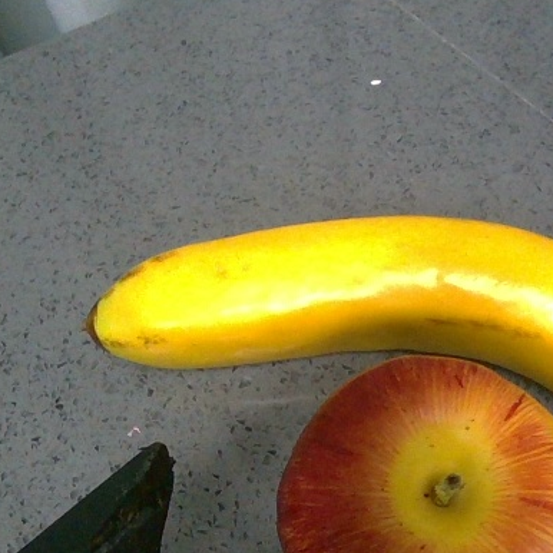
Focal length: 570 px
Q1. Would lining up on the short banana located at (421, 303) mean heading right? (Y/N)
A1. Y

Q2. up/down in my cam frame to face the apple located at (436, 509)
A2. down

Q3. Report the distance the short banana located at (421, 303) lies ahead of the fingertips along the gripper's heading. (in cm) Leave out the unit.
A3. 6.8

